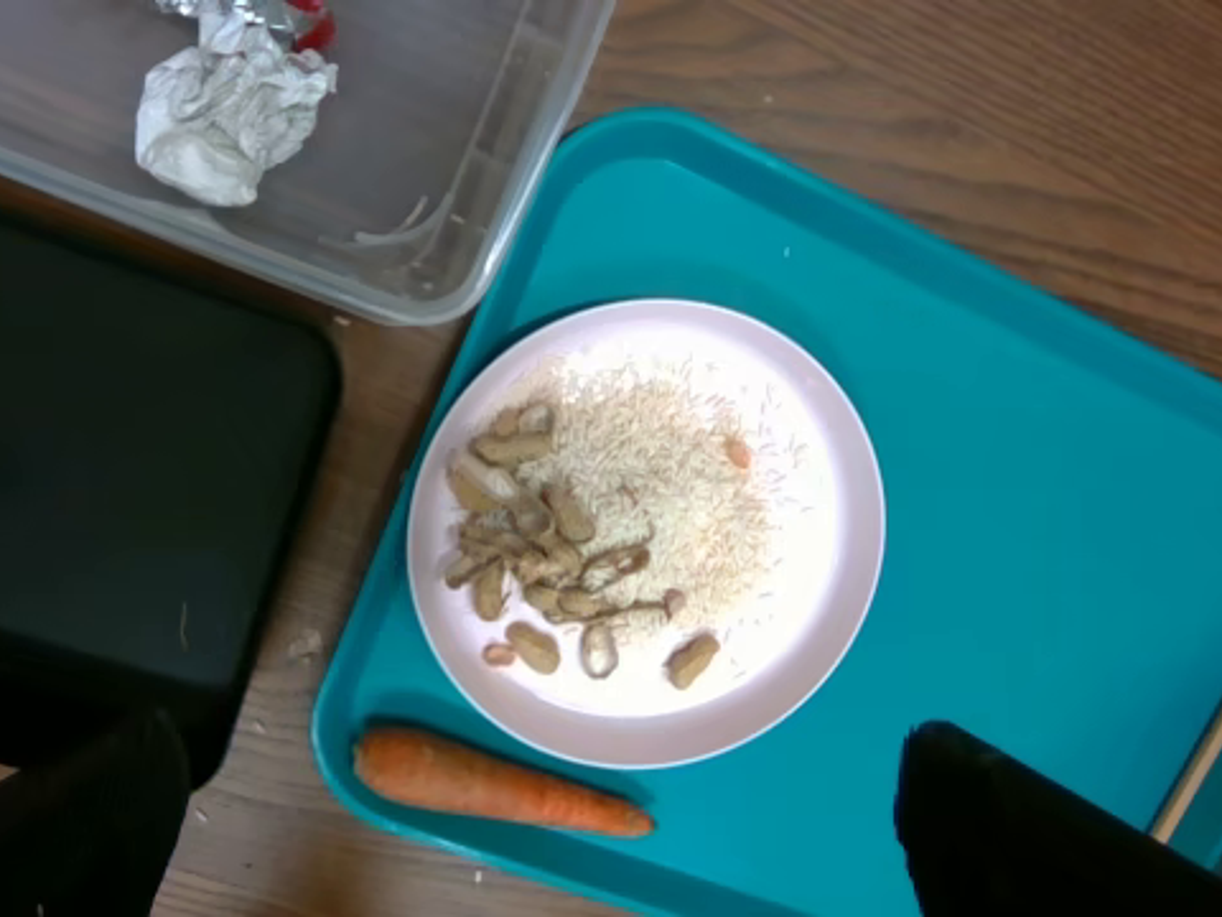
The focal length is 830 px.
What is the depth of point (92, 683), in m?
0.323
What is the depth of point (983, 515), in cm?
35.2
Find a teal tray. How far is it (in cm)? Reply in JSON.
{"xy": [1116, 500], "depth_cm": 35.8}
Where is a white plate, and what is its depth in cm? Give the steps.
Pixel: (647, 727)
Edge pixels: (408, 534), (882, 534)
Apparent span = 882 - 408 = 474 px
Real span ~ 18.5 cm
Distance from the camera = focal length * real span / apparent span = 830 * 18.5 / 474 = 32.4 cm
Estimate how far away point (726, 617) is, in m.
0.342
